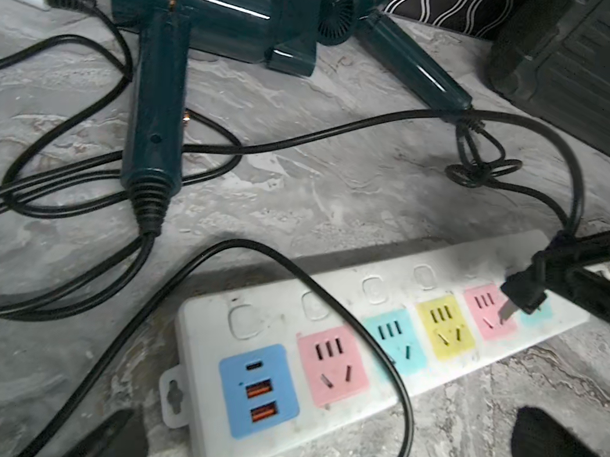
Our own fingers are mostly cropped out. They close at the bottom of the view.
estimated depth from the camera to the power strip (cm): 20
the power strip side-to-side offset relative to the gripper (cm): left by 3
